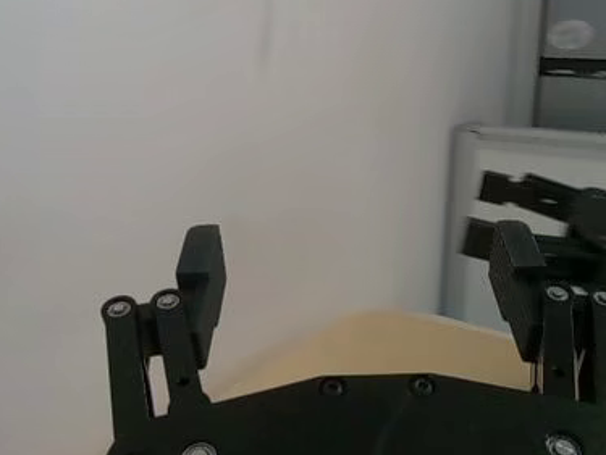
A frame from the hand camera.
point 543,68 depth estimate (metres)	1.00
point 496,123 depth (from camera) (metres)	0.98
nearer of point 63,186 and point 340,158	point 63,186
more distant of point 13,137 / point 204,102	point 204,102
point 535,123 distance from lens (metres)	1.03
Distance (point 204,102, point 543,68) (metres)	0.74
